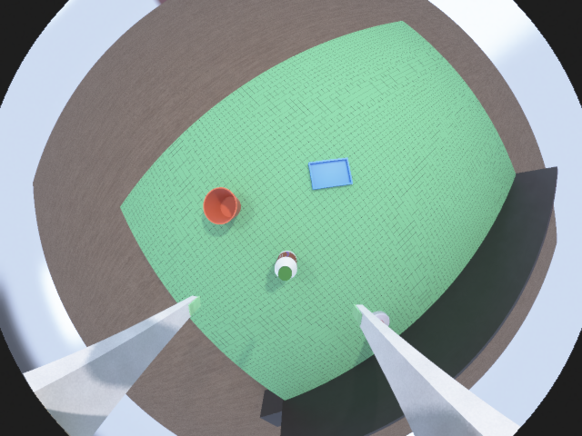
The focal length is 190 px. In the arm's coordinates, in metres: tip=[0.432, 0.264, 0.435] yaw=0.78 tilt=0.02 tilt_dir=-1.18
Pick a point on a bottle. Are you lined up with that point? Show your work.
Bottle: at (285, 265)
Spot straight below the gripper: (289, 237)
Gap right in the picture ≈ -0.003 m
Gap up in the picture ≈ -0.050 m
Picture right, in the arm's axes = (cos(yaw), sin(yaw)) = (cos(0.78), sin(0.78)) = (0.711, 0.703)
Picture up, in the arm's axes = (-sin(yaw), cos(yaw)) = (-0.703, 0.711)
Move = gap right · picture right + gap up · picture up = -0.003 · (0.711, 0.703) + (-0.050) · (-0.703, 0.711) = (0.033, -0.038) m
Target = tip + move = (0.432, 0.264) + (0.033, -0.038) = (0.465, 0.226) m
Distance to move = √(0.033² + (-0.038)²) = 0.050 m
Lined up (within 0.02 m)? 0.050 ≥ 0.02, so no
